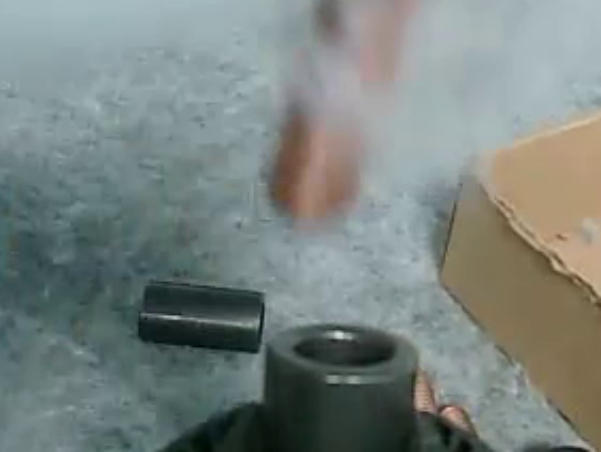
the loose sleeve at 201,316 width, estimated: 2.0 cm
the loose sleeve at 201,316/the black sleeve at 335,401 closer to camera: the black sleeve
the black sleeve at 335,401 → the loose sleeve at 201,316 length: 18.1 cm
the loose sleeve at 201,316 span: 3.6 cm
